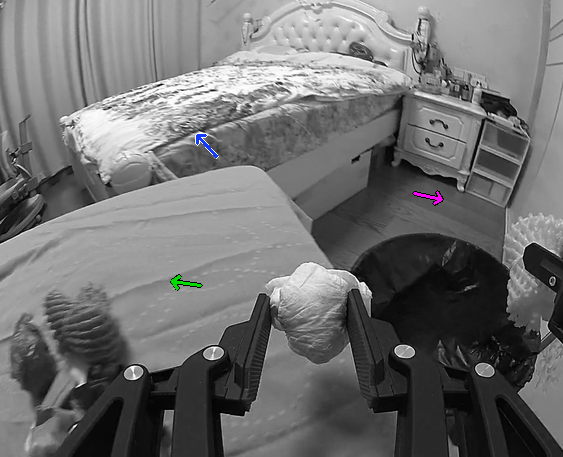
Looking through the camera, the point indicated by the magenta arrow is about 142.8 centimeters away.
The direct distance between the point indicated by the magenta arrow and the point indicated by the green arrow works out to 161.3 centimeters.
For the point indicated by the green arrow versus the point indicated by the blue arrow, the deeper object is the point indicated by the blue arrow.
